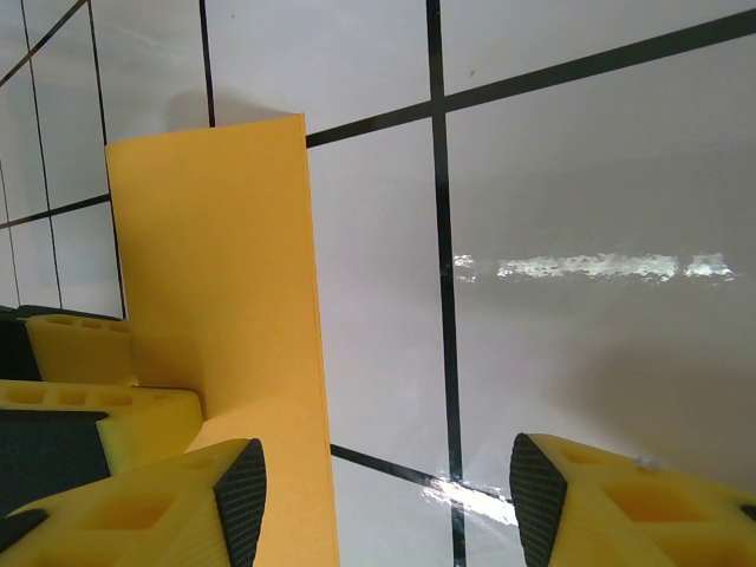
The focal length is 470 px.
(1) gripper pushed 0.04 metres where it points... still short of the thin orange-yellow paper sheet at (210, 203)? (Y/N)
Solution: Y.
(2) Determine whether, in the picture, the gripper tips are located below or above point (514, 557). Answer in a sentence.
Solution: In the picture, the gripper tips are above point (514, 557).
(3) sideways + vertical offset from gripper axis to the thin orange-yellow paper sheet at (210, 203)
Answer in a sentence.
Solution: Jog 0.060 metres to the left and 0.027 metres up.
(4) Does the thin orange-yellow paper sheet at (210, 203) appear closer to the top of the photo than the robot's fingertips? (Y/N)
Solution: Y.
